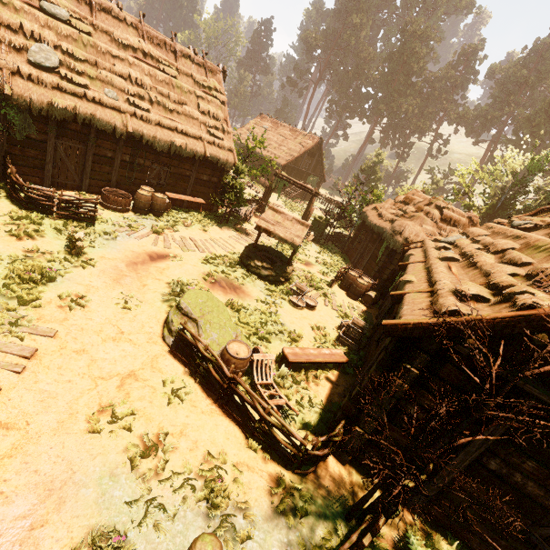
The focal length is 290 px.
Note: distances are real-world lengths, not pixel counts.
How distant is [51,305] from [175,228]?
738 centimetres

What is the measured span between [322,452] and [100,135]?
14.7m

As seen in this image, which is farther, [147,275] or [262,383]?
[147,275]

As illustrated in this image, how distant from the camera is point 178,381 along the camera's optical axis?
6.77 m

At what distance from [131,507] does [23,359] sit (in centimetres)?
370

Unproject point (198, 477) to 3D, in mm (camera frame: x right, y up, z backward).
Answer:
(-1348, -3568, -5167)

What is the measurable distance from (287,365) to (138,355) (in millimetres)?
3940

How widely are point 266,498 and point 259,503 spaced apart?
0.17 m

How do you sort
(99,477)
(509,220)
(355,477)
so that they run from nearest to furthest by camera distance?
(99,477) < (355,477) < (509,220)

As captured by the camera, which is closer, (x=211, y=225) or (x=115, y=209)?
(x=115, y=209)

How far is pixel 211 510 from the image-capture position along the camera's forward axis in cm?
472

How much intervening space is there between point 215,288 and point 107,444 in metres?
6.23

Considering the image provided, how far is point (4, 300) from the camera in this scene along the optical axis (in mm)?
6750

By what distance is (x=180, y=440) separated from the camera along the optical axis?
5.65 m

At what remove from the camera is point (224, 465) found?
5475 millimetres

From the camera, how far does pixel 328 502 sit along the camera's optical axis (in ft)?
18.8

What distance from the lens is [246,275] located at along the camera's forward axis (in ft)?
41.3

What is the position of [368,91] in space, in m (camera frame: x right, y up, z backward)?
(16.86, 33.15, -52.13)

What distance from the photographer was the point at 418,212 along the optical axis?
17581mm

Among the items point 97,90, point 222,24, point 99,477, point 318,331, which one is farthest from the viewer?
point 222,24

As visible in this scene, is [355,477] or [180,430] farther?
[355,477]

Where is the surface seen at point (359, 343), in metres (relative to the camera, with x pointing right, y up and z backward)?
(3.24, -2.61, -11.23)

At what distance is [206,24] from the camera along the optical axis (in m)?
67.3
